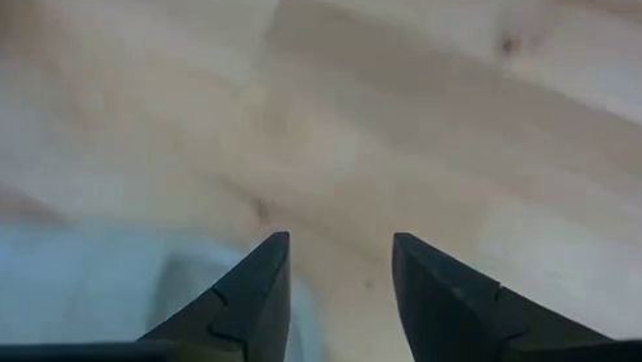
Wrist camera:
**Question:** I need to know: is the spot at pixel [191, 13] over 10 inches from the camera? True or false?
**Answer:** false

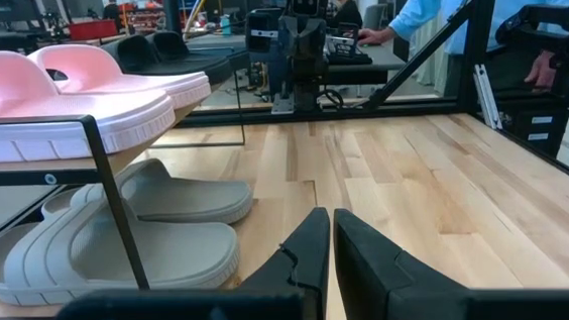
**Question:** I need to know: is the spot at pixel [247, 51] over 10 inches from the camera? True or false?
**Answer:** true

